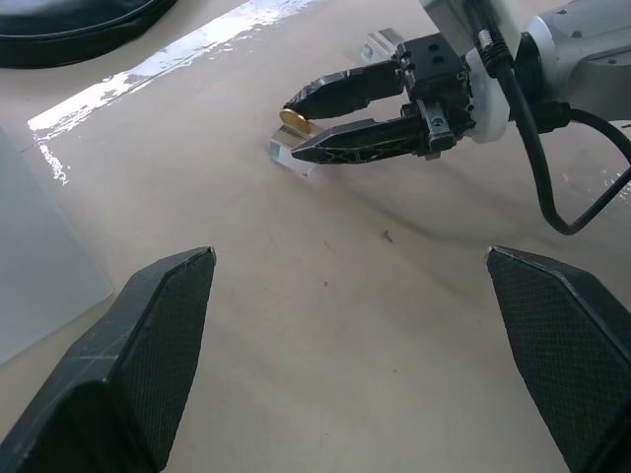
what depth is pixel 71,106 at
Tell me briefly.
Pixel 71,106 lies at roughly 25.7 cm from the camera.
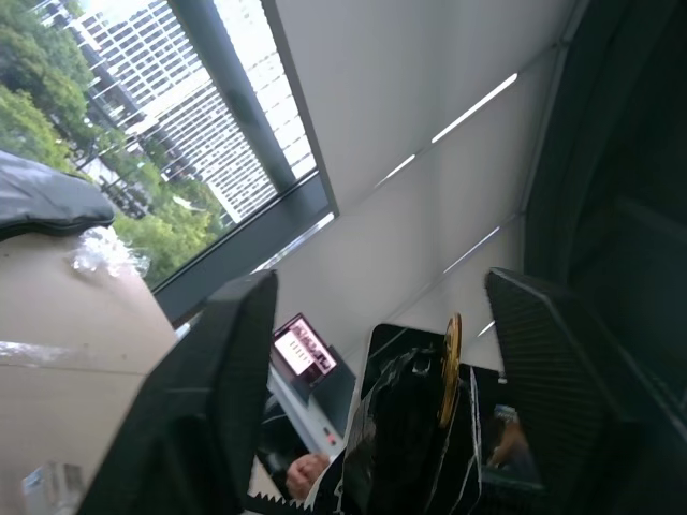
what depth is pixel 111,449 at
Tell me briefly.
Pixel 111,449 lies at roughly 6.3 cm from the camera.
